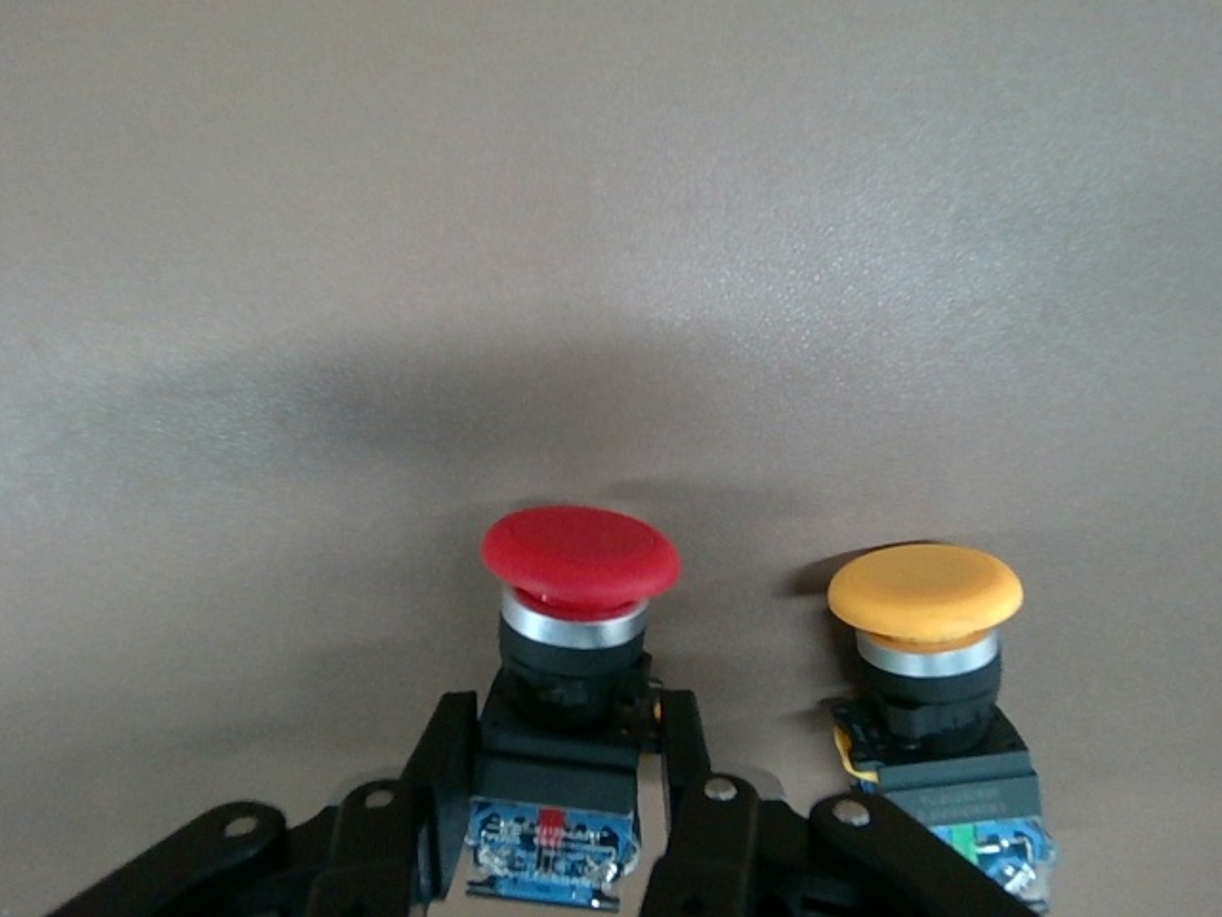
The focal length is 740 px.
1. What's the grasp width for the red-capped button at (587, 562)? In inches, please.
1.5 inches
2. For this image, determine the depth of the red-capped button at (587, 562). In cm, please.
13.7 centimetres
